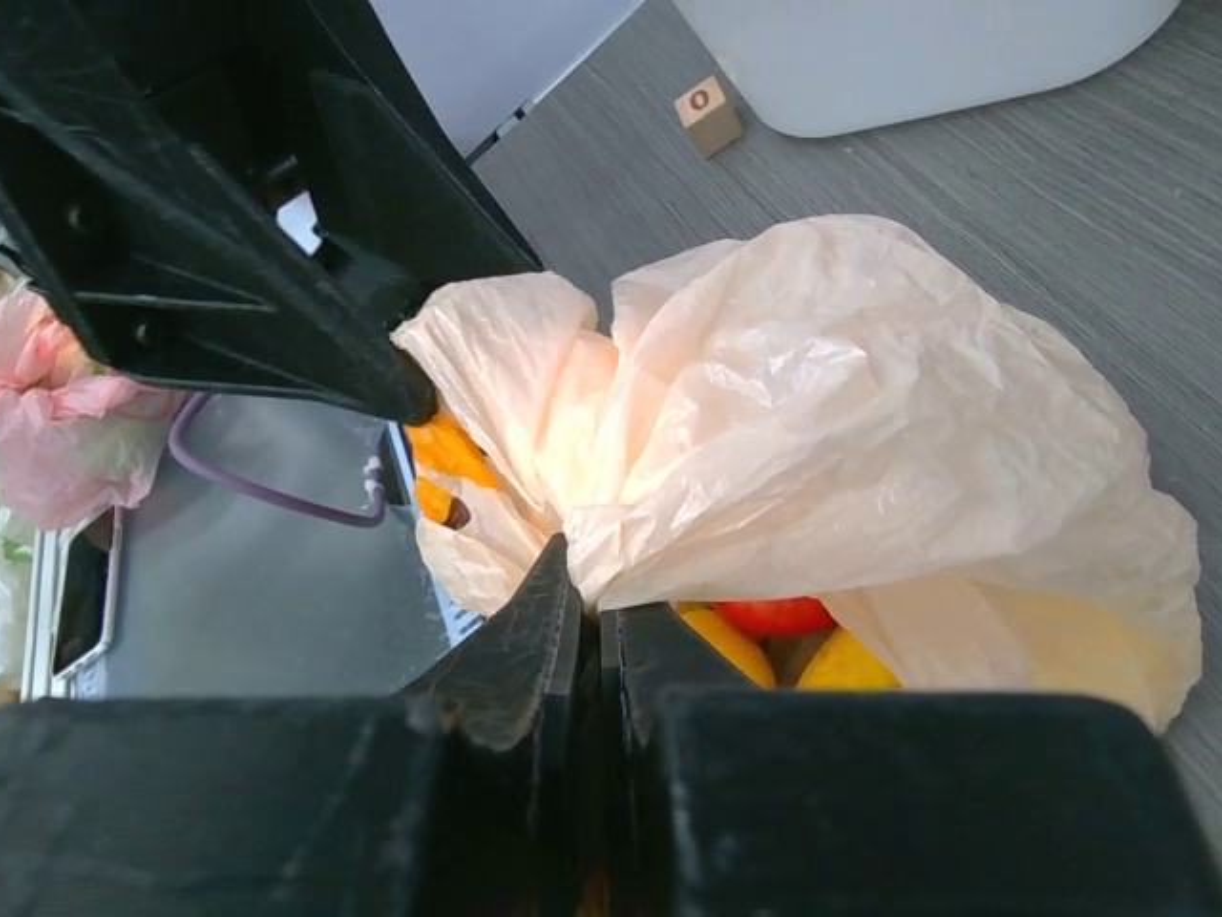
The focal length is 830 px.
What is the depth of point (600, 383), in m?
0.143
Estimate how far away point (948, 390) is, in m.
0.126
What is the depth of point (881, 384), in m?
0.122
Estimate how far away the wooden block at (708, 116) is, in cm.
51.6
